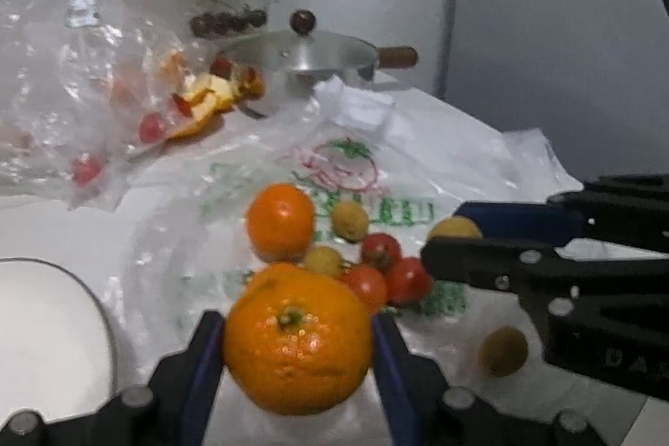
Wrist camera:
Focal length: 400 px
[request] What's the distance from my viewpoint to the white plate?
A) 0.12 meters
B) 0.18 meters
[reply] B) 0.18 meters
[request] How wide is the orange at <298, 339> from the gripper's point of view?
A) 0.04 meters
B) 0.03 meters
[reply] A) 0.04 meters
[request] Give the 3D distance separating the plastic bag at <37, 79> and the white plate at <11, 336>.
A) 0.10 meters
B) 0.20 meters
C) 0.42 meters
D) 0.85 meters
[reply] B) 0.20 meters
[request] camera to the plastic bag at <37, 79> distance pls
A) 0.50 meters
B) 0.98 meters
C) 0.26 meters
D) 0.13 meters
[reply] C) 0.26 meters
